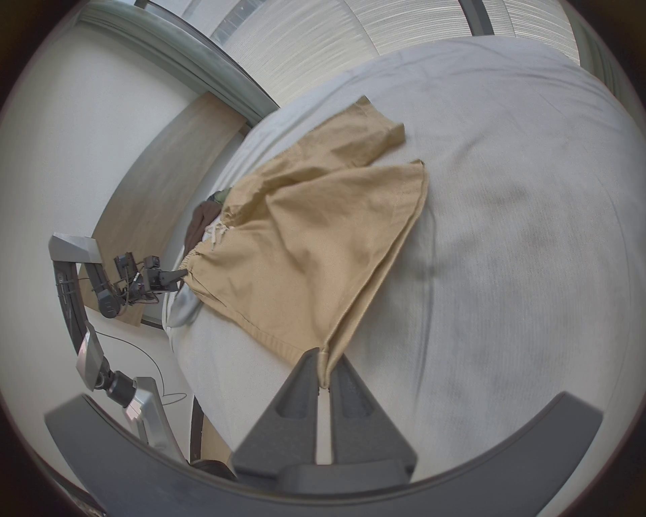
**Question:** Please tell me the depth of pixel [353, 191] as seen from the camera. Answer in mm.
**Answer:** Approximately 182 mm.

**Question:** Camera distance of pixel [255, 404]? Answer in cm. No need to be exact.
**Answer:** Approximately 18 cm.

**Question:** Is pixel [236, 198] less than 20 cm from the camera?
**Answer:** No.

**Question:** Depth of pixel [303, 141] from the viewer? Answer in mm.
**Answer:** Approximately 362 mm.

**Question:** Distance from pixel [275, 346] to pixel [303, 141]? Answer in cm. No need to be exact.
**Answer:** Approximately 42 cm.

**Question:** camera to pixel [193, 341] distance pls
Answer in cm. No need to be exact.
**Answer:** Approximately 35 cm.

